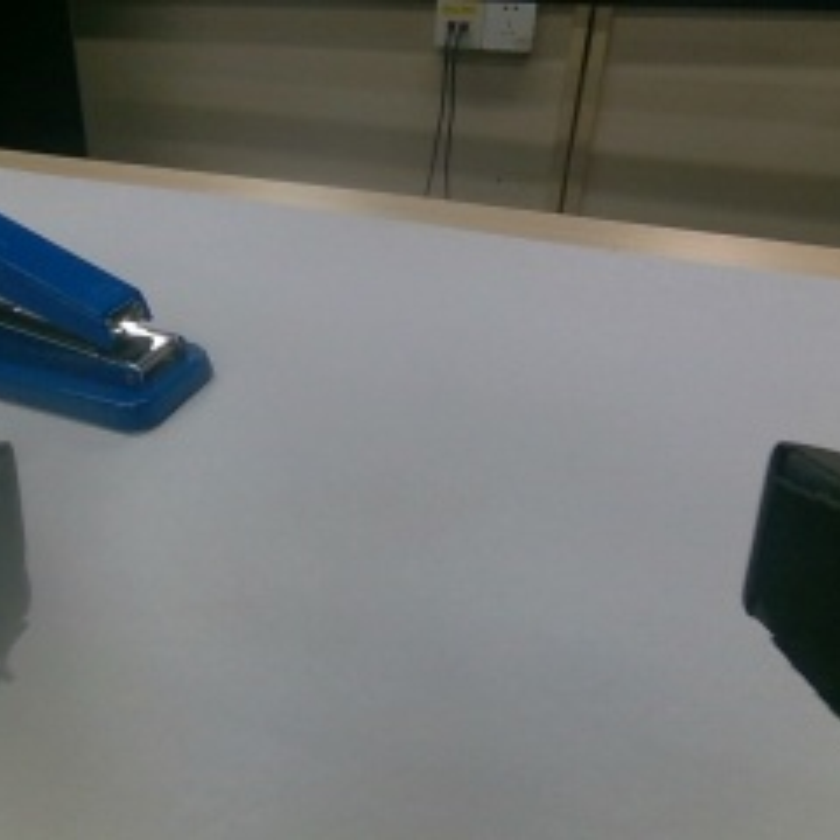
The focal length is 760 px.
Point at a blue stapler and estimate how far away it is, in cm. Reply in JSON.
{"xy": [22, 327], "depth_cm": 27.9}
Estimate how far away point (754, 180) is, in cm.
131.1
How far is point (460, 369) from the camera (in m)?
0.290
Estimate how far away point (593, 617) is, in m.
0.190
